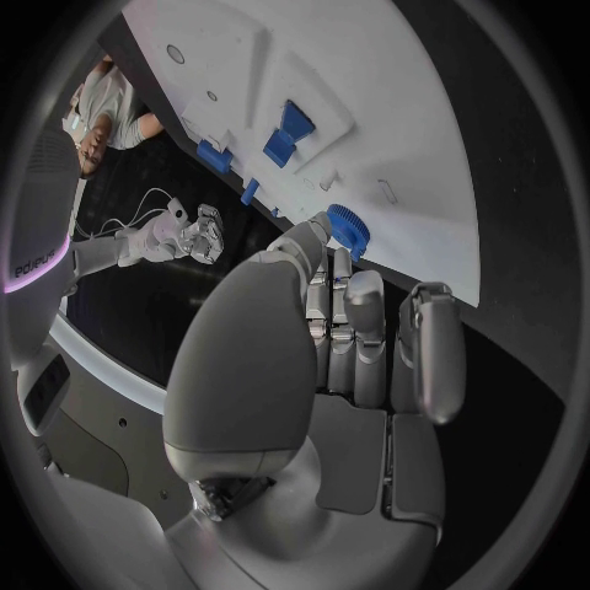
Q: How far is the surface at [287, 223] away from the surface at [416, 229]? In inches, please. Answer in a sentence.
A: distance from the surface at [287, 223] to the surface at [416, 229] is roughly 14.9 inches
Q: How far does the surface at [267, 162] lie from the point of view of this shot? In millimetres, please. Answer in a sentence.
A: From the viewpoint of this photo, the surface at [267, 162] is 194 millimetres away.
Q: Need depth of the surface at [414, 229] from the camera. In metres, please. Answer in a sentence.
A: The range from the camera to the surface at [414, 229] is 0.111 metres.
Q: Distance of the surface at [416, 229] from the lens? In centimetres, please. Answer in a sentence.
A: The estimated depth of the surface at [416, 229] from the camera is 11.0 centimetres.
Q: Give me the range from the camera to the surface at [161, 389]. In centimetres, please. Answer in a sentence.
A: The surface at [161, 389] is at a depth of 93.9 centimetres.
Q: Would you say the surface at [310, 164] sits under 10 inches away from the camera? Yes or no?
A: Yes
